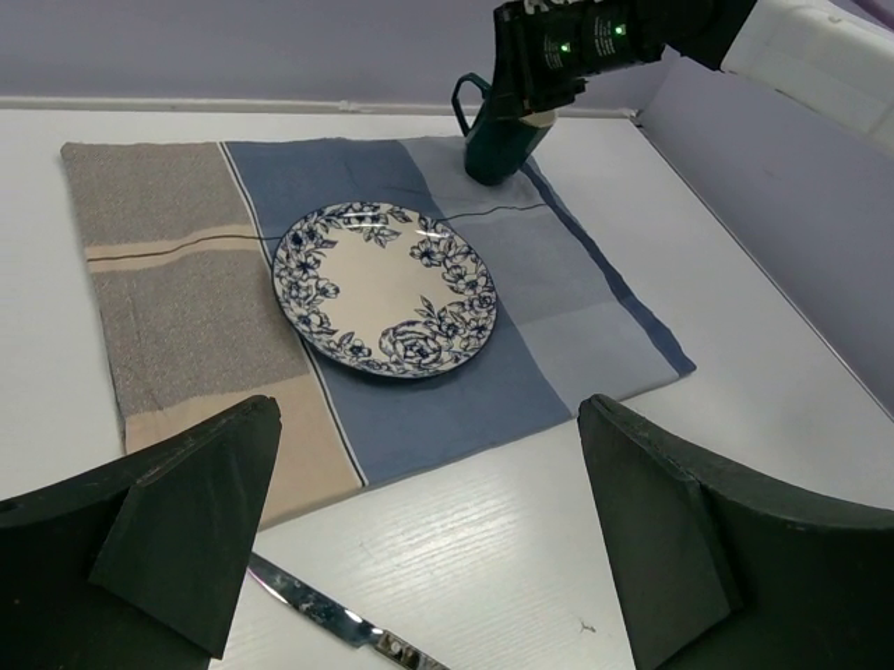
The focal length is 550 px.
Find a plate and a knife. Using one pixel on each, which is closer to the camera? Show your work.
Plate: pixel (393, 296), depth ≈ 52.7 cm
Knife: pixel (349, 627), depth ≈ 35.9 cm
Comparison: 35.9 < 52.7
Closer to the camera: knife
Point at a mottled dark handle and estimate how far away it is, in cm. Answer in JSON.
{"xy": [393, 648], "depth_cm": 35.6}
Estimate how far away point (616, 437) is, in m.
0.118
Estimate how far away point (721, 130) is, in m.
0.855
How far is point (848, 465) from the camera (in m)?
0.595
